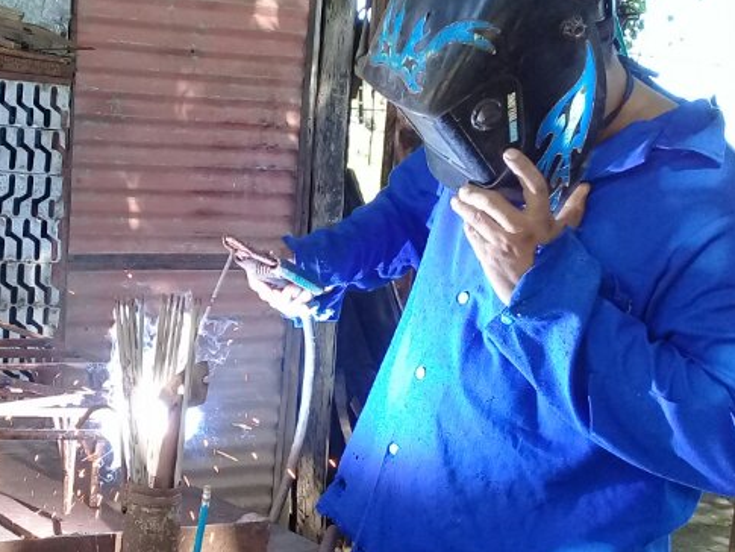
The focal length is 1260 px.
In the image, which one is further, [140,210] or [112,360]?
[140,210]

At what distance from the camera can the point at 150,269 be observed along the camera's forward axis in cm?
702

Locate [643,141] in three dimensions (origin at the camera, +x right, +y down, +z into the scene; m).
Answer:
(0.52, -0.25, 2.50)

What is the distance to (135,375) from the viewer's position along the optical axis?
2.37m

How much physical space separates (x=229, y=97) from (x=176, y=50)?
0.43m

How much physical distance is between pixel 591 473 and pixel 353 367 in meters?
5.18

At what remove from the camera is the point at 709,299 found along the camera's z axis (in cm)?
234

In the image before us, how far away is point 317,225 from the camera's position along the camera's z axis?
24.6ft

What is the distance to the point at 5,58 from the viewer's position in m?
5.63

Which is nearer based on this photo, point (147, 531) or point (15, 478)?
point (147, 531)

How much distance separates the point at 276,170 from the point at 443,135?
5113 mm

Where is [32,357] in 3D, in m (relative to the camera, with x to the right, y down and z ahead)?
(-1.05, 0.25, 3.85)

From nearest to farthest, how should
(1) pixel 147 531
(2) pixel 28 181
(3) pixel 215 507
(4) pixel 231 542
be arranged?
(1) pixel 147 531, (4) pixel 231 542, (3) pixel 215 507, (2) pixel 28 181

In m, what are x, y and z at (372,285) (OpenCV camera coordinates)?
(0.01, 0.03, 3.41)

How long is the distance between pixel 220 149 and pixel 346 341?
57.1 inches

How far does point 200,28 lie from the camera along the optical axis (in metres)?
7.01

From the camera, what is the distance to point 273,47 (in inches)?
288

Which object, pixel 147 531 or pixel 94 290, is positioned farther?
pixel 94 290

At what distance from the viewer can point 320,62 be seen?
751cm

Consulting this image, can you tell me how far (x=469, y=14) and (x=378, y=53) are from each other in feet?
0.70

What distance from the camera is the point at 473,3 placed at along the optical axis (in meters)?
2.37

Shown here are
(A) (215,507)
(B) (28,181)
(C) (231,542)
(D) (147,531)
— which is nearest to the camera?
(D) (147,531)

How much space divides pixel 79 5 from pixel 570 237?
4.82 meters
